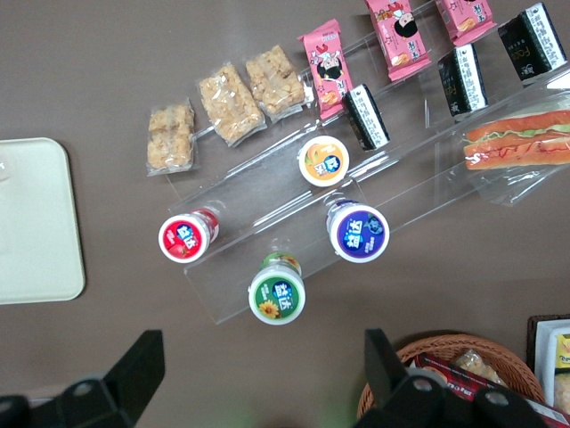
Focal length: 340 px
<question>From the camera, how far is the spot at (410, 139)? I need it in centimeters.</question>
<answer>It's about 53.5 centimeters away.</answer>
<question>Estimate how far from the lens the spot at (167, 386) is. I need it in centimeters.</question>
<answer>Maybe 59.6 centimeters.</answer>
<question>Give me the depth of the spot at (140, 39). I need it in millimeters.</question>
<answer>It's roughly 526 millimeters from the lens.</answer>
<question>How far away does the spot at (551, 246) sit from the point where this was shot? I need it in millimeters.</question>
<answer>Looks like 554 millimeters.</answer>
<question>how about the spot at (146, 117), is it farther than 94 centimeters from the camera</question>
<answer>no</answer>
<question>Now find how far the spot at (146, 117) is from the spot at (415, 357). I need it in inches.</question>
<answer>~22.1 inches</answer>
